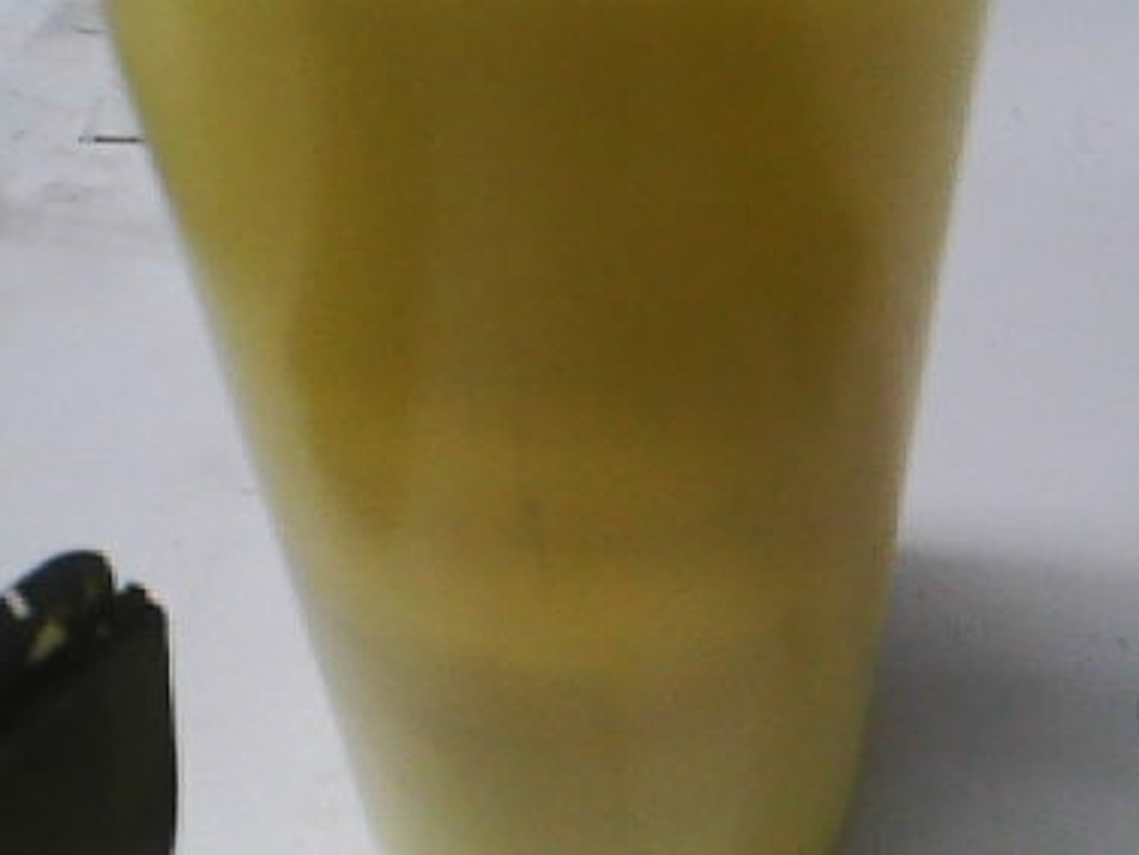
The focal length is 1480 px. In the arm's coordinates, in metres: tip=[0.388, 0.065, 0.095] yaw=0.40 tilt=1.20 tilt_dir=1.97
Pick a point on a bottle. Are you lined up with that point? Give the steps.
Bottle: at (572, 155)
Spot straight below the gripper: (657, 648)
Gap right in the image ≈ -0.004 m
Gap up in the image ≈ 0.002 m
Image right, in the arm's axes = (cos(yaw), sin(yaw)) = (cos(0.40), sin(0.40)) = (0.921, 0.389)
Image up, in the arm's axes = (-sin(yaw), cos(yaw)) = (-0.389, 0.921)
Move = gap right × image right + gap up × image up = -0.004 × (0.921, 0.389) + 0.002 × (-0.389, 0.921) = (-0.004, 0.000) m
Target = tip + move = (0.388, 0.065) + (-0.004, 0.000) = (0.384, 0.065) m
Distance to move = √((-0.004)² + 0.000²) = 0.004 m
Lined up (within 0.02 m)? 0.004 < 0.02, so yes
